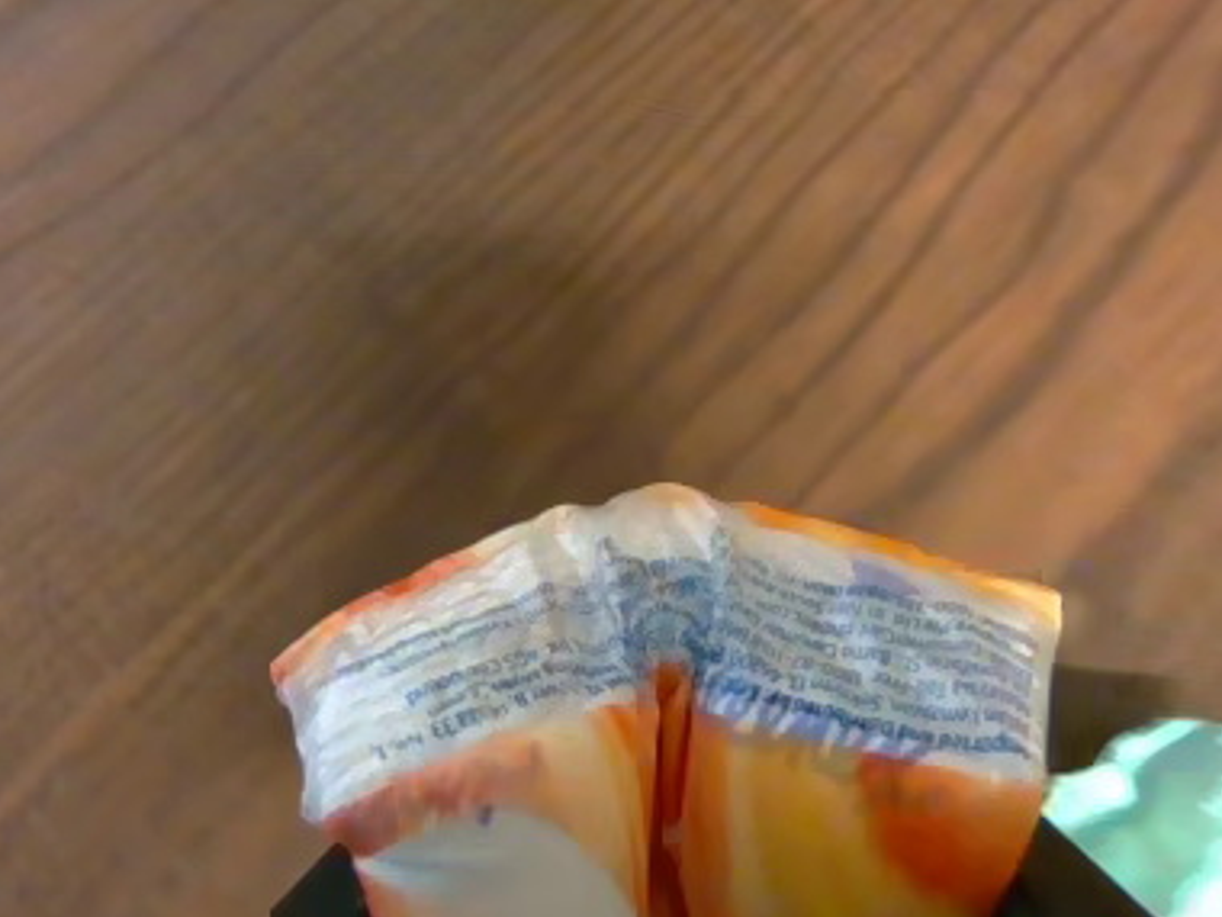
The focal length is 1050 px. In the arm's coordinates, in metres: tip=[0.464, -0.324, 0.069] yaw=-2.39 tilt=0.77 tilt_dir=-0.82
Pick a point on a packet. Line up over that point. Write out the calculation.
Packet: at (670, 725)
Going straight down, the gripper lands at: (670, 848)
Error right in the picture ~ 0.000 m
Error up in the picture ~ 0.008 m
Picture right, in the arm's axes = (cos(yaw), sin(yaw)) = (cos(-2.39), sin(-2.39)) = (-0.731, -0.683)
Picture up, in the arm's axes = (-sin(yaw), cos(yaw)) = (0.683, -0.731)
Move = error right * picture right + error up * picture up = 0.000 * (-0.731, -0.683) + 0.008 * (0.683, -0.731) = (0.005, -0.006) m
Goal = tip + move = (0.464, -0.324) + (0.005, -0.006) = (0.469, -0.330) m
Distance to move = sqrt(0.005**2 + (-0.006)**2) = 0.008 m
Lined up to begin with (within 0.02 m)? 0.008 < 0.02, so yes
